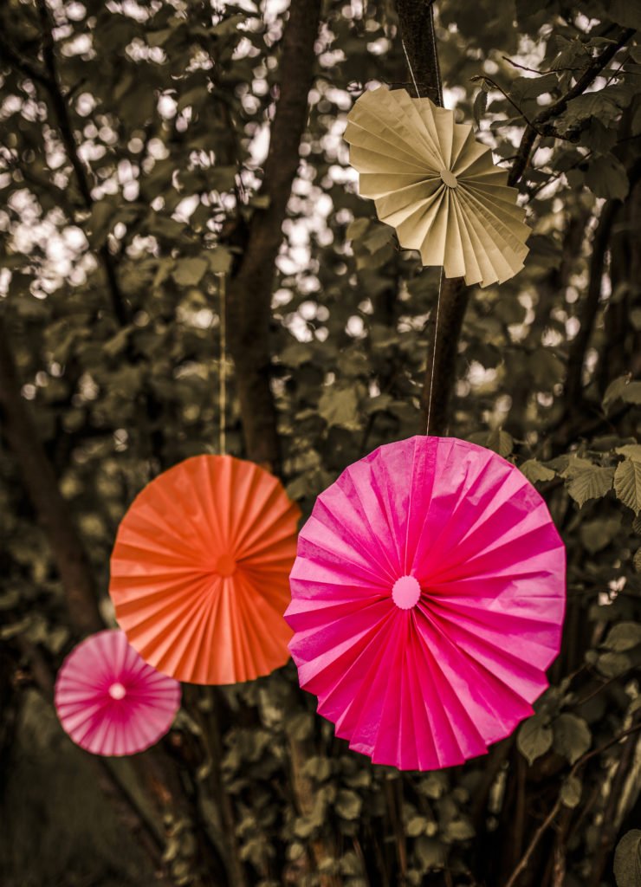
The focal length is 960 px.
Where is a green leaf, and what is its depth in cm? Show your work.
Pixel: (592, 108)
Endpoints: (563, 114), (618, 103)
Apparent size = √((618 − 563)² + (114 − 103)²) = 56 px
Physical size ≈ 7.2 cm
Depth = focal length × physical size ÷ apparent size = 960 × 7.2 ÷ 56 = 123.4 cm
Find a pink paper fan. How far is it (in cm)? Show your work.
Pixel: (426, 601)
Endpoints: (408, 769), (445, 439)
Apparent size = √((445 − 408)² + (769 − 439)²) = 332 px
Physical size ≈ 39.3 cm
Depth = focal length × physical size ÷ apparent size = 960 × 39.3 ÷ 332 = 113.6 cm
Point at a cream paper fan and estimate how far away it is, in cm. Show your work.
Pixel: (437, 186)
Endpoints: (361, 96), (514, 275)
Apparent size = √((514 − 361)² + (275 − 96)²) = 235 px
Physical size ≈ 27.5 cm
Depth = focal length × physical size ÷ apparent size = 960 × 27.5 ÷ 235 = 112.3 cm
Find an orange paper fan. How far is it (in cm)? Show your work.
Pixel: (206, 571)
Endpoints: (199, 683), (214, 456)
Apparent size = √((214 − 199)² + (683 − 456)²) = 227 px
Physical size ≈ 34.1 cm
Depth = focal length × physical size ÷ apparent size = 960 × 34.1 ÷ 227 = 144.2 cm
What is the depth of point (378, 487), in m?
1.155
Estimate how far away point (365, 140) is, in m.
1.107
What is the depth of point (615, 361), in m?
1.879
